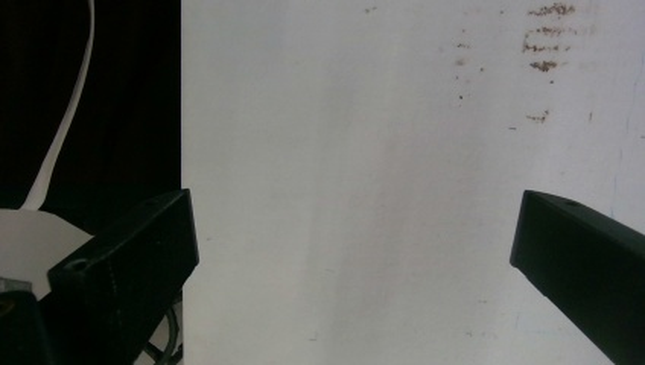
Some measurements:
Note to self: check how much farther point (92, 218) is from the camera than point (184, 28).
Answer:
10.9 centimeters
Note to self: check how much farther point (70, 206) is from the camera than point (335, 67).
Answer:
9.7 centimeters
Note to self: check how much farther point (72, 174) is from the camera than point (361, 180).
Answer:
7.1 centimeters
